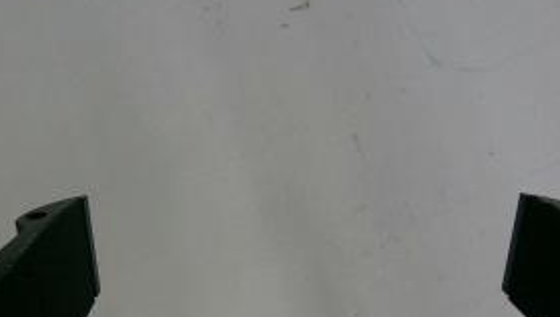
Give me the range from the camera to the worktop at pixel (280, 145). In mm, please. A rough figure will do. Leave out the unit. 276
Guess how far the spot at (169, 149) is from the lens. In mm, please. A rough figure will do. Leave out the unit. 273
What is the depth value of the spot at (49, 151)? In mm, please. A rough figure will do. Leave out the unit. 270
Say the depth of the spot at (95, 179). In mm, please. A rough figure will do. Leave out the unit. 269
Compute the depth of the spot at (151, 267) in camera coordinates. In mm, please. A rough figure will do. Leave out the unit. 262
